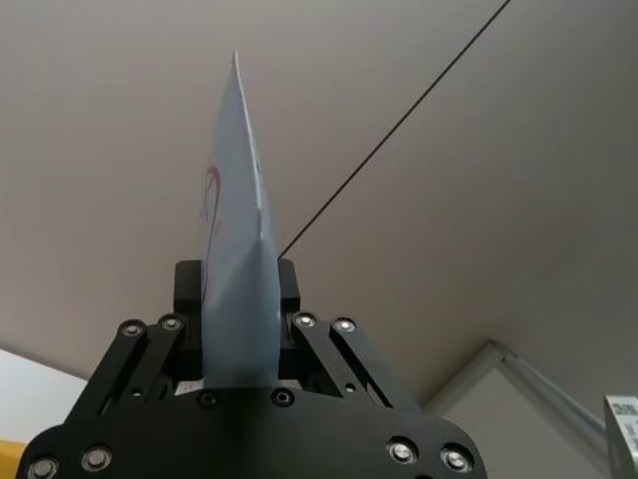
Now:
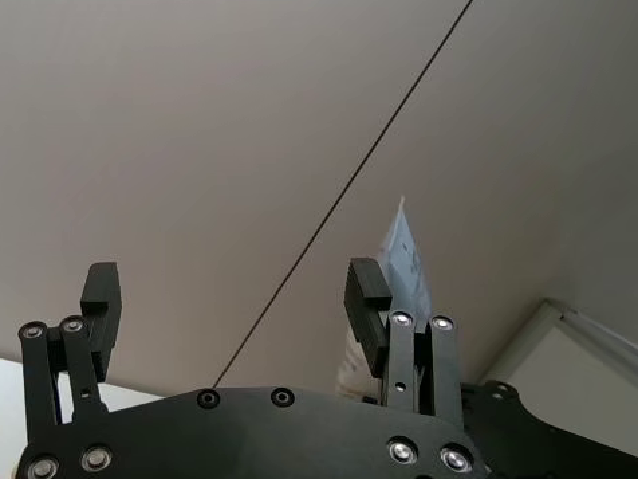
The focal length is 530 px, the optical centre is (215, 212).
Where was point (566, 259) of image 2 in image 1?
[516, 306]
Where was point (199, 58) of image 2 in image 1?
[200, 63]
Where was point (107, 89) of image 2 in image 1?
[106, 80]
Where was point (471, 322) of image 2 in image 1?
[420, 354]
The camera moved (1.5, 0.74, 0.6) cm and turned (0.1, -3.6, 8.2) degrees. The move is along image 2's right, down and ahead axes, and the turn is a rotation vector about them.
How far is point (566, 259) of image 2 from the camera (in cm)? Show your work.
Match in image 1: (516, 306)
Lens distortion: small
Corrected for the turn = (516, 306) rotated by (-0.1, 3.6, -8.2) degrees = (573, 263)
Parallax in x = 573 - 566 = 7 px, too small to triangulate
Depth ≈ 96.8 cm
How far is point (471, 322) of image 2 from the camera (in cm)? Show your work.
Match in image 1: (420, 354)
Lens distortion: small
Corrected for the turn = (420, 354) rotated by (-0.1, 3.6, -8.2) degrees = (478, 325)
Parallax in x = 478 - 471 = 7 px, too small to triangulate
Depth ≈ 95.9 cm
